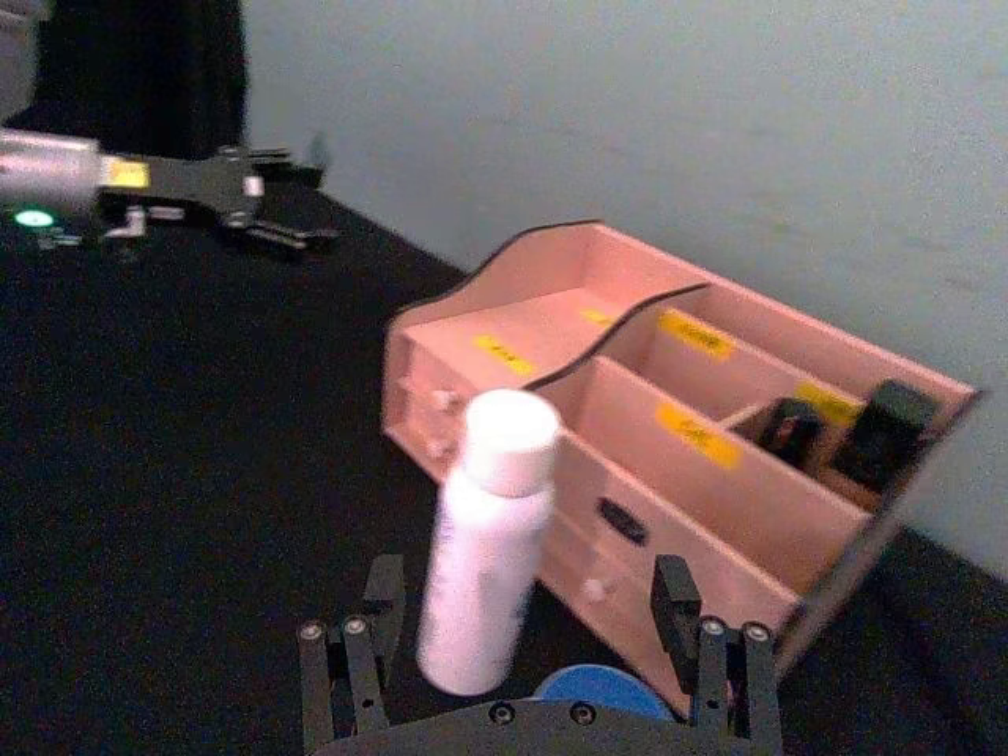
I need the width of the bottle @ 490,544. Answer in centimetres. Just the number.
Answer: 4.2
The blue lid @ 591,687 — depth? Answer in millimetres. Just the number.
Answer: 237
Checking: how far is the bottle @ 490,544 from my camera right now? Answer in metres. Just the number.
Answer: 0.227
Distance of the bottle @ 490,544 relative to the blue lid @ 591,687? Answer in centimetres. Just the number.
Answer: 7.1
